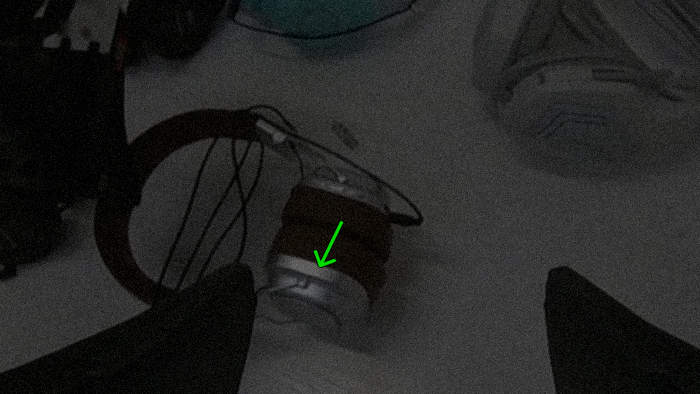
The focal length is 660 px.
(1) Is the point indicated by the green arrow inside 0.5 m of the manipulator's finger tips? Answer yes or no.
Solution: yes
